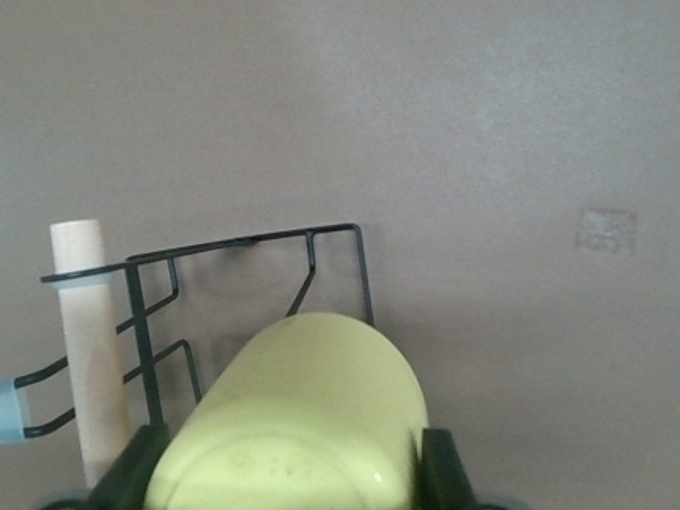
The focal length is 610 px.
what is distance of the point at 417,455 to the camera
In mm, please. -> 152 mm.
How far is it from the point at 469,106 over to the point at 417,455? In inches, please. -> 8.5 in.
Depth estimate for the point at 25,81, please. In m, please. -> 0.349 m.
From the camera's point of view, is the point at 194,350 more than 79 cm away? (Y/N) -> N.
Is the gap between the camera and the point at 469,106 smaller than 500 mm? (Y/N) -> Y.
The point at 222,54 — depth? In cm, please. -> 33.3 cm.
